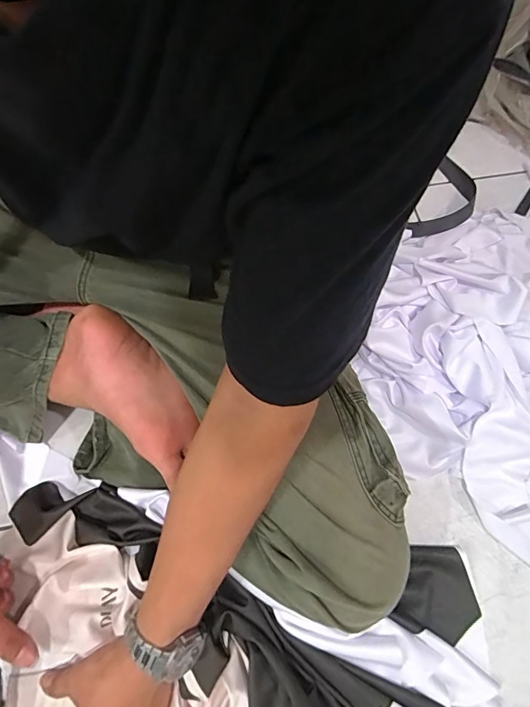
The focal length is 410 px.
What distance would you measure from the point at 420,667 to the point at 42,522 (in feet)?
1.32

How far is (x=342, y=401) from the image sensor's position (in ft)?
1.26

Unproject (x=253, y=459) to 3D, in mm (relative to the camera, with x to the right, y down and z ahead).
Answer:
(-7, 74, 298)

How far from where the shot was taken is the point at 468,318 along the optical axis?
48.7 centimetres

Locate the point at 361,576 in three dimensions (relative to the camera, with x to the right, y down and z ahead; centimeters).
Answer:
(7.7, 17.4, 33.6)

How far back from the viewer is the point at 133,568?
15.94 inches

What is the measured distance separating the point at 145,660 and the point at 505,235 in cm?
66.7

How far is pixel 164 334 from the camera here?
425 millimetres

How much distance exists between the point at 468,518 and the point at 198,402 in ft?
1.08

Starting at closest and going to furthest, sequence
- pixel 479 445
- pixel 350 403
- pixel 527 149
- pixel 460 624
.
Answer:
pixel 350 403
pixel 460 624
pixel 479 445
pixel 527 149

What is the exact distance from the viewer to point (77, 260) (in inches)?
17.52

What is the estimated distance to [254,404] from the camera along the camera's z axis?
29.3 centimetres

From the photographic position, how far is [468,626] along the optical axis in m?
0.43

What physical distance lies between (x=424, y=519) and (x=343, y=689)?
175 millimetres

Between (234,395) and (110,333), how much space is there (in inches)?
7.34

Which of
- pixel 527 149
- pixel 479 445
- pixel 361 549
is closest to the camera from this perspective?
pixel 361 549

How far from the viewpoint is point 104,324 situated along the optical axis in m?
0.43

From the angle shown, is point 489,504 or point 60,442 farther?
point 60,442

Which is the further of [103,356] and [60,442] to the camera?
[60,442]

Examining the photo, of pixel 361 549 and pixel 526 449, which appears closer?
pixel 361 549

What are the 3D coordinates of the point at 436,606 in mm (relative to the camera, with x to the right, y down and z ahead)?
(178, 257, 434)

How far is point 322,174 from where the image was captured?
198mm

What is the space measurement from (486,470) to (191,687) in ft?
1.21
